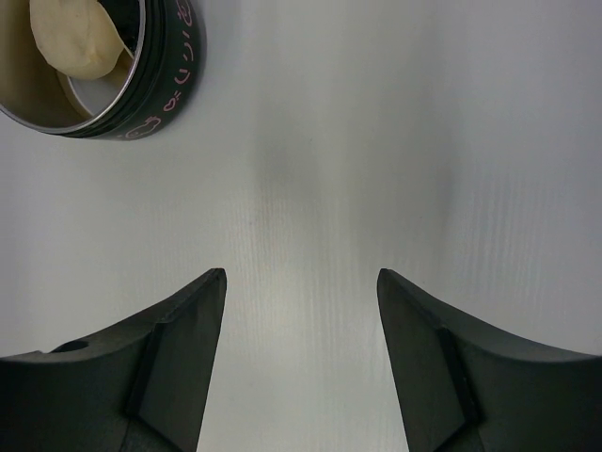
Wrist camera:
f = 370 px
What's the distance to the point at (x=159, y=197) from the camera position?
Looks like 266 mm.

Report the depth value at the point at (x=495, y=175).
About 216 mm.

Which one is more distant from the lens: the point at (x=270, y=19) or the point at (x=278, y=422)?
That's the point at (x=278, y=422).

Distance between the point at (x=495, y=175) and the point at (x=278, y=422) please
Somewhere around 226 mm.

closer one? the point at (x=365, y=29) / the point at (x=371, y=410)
The point at (x=365, y=29) is in front.

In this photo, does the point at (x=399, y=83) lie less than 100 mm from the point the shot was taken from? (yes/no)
No

